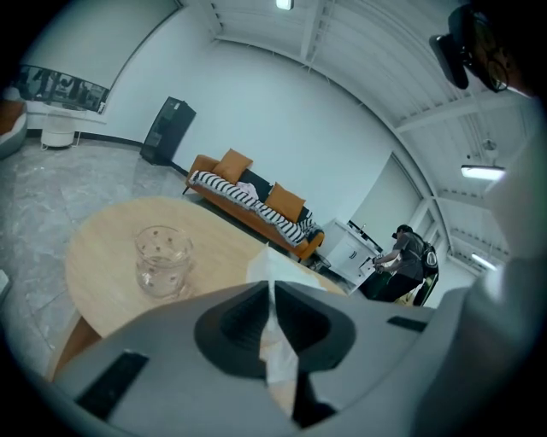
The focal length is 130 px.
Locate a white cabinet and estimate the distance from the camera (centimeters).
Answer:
[344,252], 159.9 centimeters

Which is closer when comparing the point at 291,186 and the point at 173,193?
the point at 173,193

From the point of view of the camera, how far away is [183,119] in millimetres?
1410

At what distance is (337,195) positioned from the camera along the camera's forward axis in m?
1.89

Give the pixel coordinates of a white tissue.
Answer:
(276, 272)

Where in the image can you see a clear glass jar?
(162,260)

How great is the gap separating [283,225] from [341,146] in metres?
1.55

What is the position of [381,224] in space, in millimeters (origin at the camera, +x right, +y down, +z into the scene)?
(2206, 120, 2138)

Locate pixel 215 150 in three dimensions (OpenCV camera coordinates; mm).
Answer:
(-854, -1030, 1741)

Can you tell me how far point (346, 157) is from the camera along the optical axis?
5.683 ft

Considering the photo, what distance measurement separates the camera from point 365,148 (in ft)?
5.51

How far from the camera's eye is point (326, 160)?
5.761 ft

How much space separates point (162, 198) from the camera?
1.188 feet

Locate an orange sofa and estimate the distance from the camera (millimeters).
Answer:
(248, 200), 1374 millimeters

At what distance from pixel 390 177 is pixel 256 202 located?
2.54 m

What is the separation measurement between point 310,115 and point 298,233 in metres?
1.74

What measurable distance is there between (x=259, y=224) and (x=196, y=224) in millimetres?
953

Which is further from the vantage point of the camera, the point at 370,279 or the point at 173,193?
the point at 370,279

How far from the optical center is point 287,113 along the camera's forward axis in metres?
1.59

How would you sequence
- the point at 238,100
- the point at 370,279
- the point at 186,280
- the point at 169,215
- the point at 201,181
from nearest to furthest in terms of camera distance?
the point at 186,280 → the point at 169,215 → the point at 201,181 → the point at 238,100 → the point at 370,279

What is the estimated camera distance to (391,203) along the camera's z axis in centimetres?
202.3
